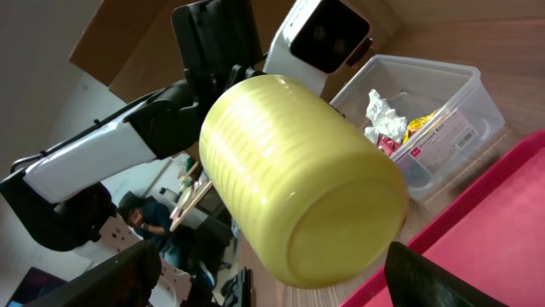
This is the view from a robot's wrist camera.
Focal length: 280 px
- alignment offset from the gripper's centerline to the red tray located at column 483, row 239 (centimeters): 23.9 right / 14.4 down
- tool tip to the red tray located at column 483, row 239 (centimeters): 32.7
